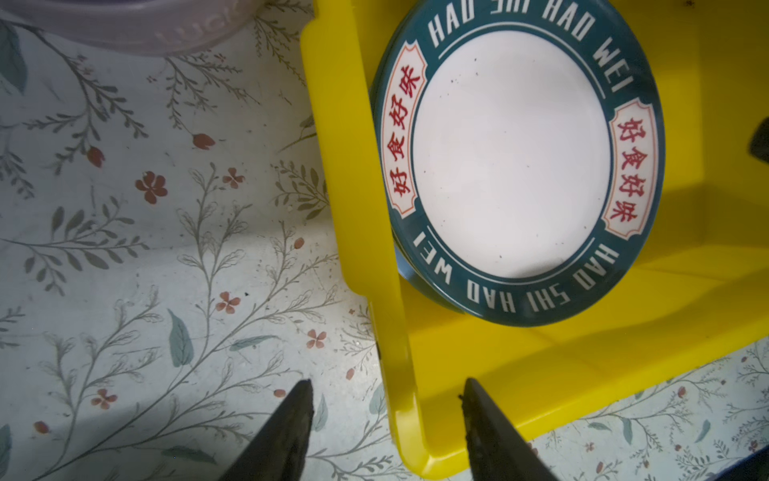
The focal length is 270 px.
tool tip to the lettered plate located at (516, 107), in tool frame
Answer: The arm brings its fingertips to the lettered plate by translating the gripper 0.089 metres right, 0.081 metres up and 0.132 metres forward.
